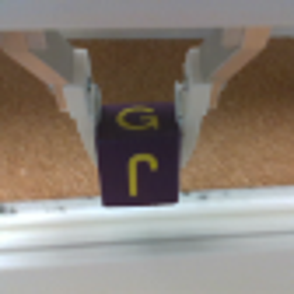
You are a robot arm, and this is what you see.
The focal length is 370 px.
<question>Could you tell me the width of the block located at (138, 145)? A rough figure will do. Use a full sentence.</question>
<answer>Measured across, the block located at (138, 145) comes to 3 cm.</answer>
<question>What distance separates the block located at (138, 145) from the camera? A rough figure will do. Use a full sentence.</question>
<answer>The block located at (138, 145) lies at roughly 15 cm from the camera.</answer>
